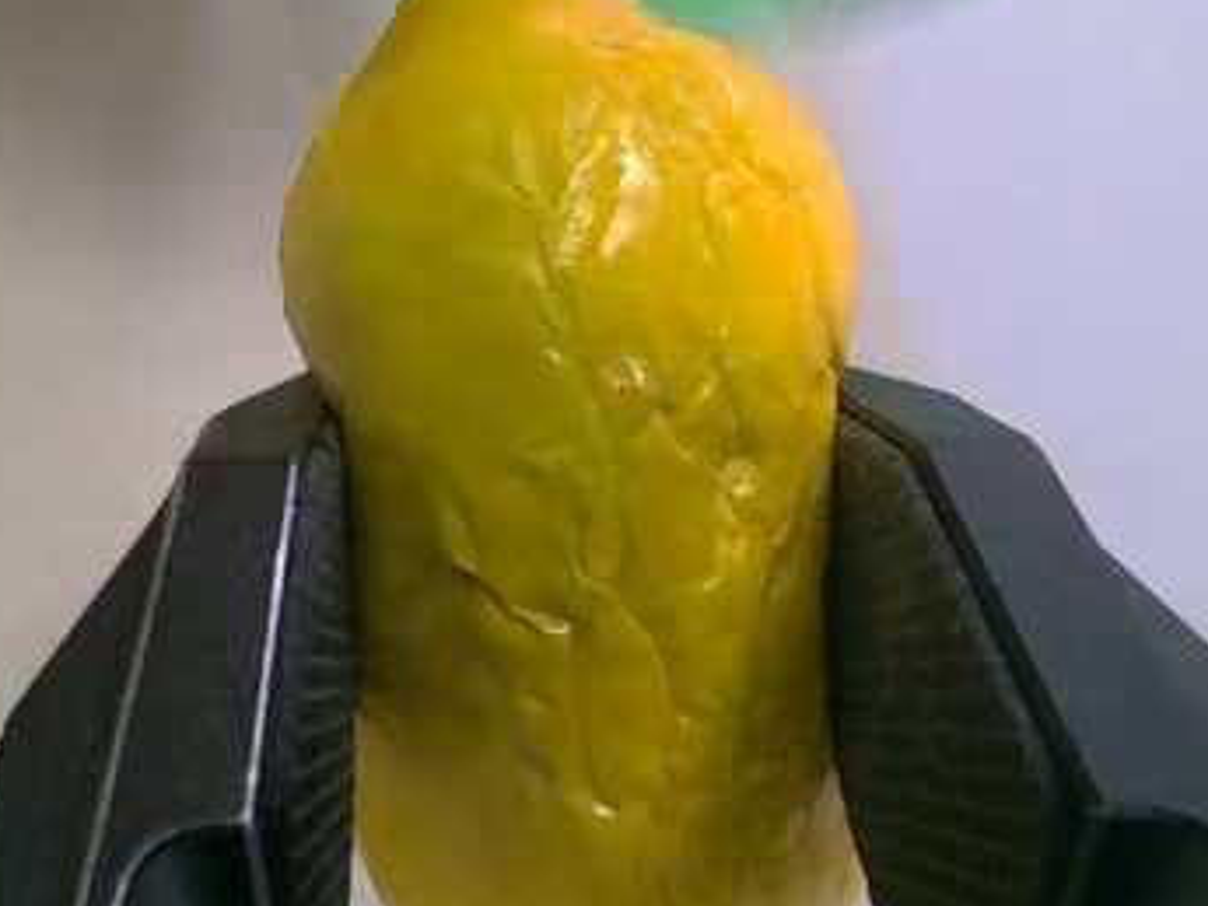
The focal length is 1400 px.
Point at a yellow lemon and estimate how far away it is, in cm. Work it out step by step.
Position in the image: (572, 648)
Edges: (352, 490), (829, 488)
Size in pixels = sqrt((829 - 352)**2 + (490 - 488)**2) = 477 px
True size ~ 2.8 cm
Distance = focal length * true size / size in pixels = 1400 * 2.8 / 477 = 8.2 cm
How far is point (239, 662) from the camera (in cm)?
6.4
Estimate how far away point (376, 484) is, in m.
0.081
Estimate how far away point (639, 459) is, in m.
0.076
